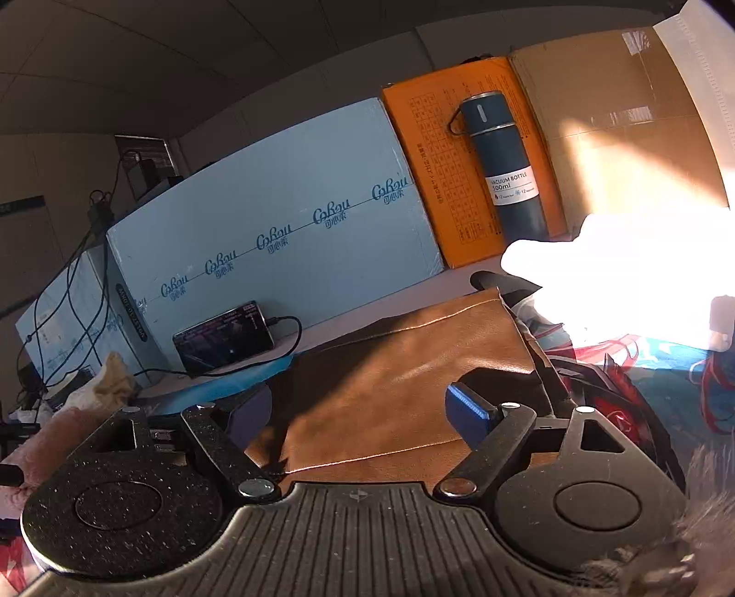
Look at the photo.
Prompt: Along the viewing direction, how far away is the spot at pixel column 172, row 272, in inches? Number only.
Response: 17.4

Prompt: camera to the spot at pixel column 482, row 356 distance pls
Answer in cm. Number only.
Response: 17.8

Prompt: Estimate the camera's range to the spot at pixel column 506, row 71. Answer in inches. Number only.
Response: 14.1

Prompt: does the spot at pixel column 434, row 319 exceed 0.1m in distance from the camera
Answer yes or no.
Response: yes

